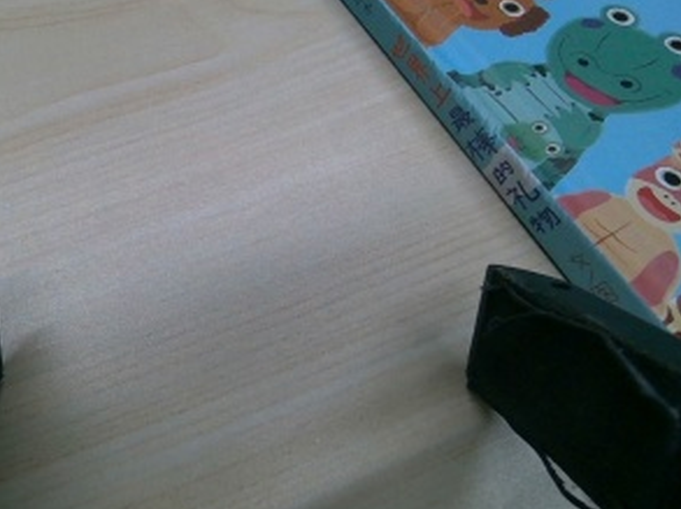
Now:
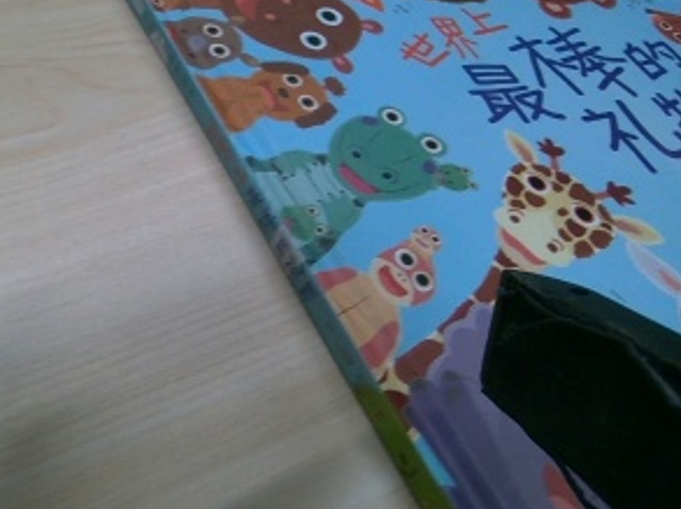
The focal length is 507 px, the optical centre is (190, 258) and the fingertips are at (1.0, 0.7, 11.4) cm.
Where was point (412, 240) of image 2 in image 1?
[675, 157]
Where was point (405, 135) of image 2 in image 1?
[642, 37]
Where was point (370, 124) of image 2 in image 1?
[594, 26]
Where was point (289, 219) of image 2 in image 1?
[512, 139]
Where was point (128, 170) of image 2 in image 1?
[308, 96]
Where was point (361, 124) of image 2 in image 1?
[582, 27]
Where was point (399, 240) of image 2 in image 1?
[657, 157]
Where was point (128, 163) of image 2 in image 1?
[307, 89]
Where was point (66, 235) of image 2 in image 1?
[249, 168]
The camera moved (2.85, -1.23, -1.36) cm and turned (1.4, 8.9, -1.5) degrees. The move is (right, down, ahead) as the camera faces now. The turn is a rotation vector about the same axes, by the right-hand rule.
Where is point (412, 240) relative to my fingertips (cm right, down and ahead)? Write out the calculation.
Match in image 1: (675, 157)
Lens distortion: small
Corrected for the turn = (675, 157) rotated by (-1.4, -8.9, 1.5) degrees = (543, 191)
Shift in x = 543 - 412 = 131 px
Pixels from centre = 543 - 190 = 353 px
Depth = (focal length × move right - pixels from centre × move ahead) / shift = (507 × 2.85 - 353 × (-1.36)) / 131 = (1444.95 - (-480.08)) / 131 = 1925.03 / 131 = 14.7 cm
Right of the camera = (x - centre x) × depth / focal length = (412 - 190) × 14.7 / 507 = 6.4 cm
Down from the camera = (y - centre y) × depth / focal length = (240 - 258) × 14.7 / 507 = -0.5 cm
Offset = (right, down, depth) - fingertips = (6.4, -0.5, 14.7) - (1.0, 0.7, 11.4) = (5.4, -1.2, 3.3) cm
Would the fingertips close on that exact spot? no
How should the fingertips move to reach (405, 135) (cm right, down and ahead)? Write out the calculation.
Match in image 1: (642, 37)
Lens distortion: small
Corrected for the turn = (642, 37) rotated by (-1.4, -8.9, 1.5) degrees = (518, 85)
Shift in x = 518 - 405 = 113 px
Pixels from centre = 518 - 190 = 328 px
Depth = (focal length × move right - pixels from centre × move ahead) / shift = (507 × 2.85 - 328 × (-1.36)) / 113 = (1444.95 - (-446.08)) / 113 = 1891.03 / 113 = 16.7 cm
Right of the camera = (x - centre x) × depth / focal length = (405 - 190) × 16.7 / 507 = 7.1 cm
Down from the camera = (y - centre y) × depth / focal length = (135 - 258) × 16.7 / 507 = -4.1 cm
Offset = (right, down, depth) - fingertips = (7.1, -4.1, 16.7) - (1.0, 0.7, 11.4) = (6.1, -4.8, 5.3) cm
Would the fingertips close on that exact spot? no
